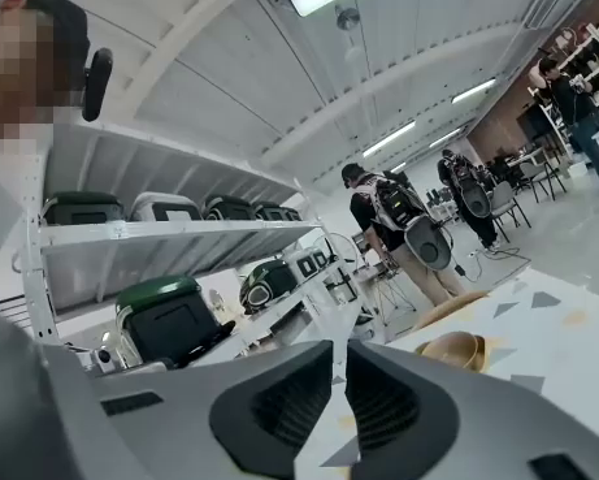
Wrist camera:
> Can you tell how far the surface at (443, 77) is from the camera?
about 7.4 ft
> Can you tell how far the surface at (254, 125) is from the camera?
about 7.3 ft
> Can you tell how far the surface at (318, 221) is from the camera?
about 6.4 ft
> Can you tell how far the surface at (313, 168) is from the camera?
about 13.1 ft
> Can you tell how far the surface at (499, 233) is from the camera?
about 6.6 ft
